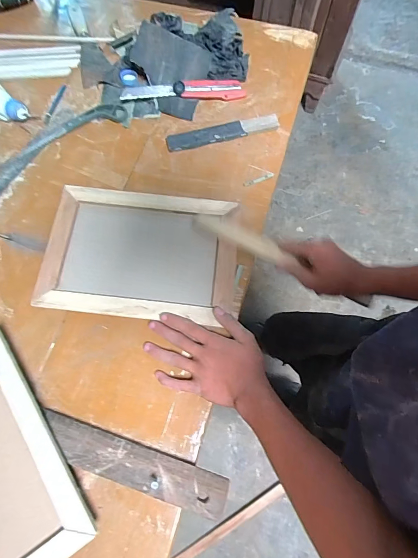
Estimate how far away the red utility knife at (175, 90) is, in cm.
61.8
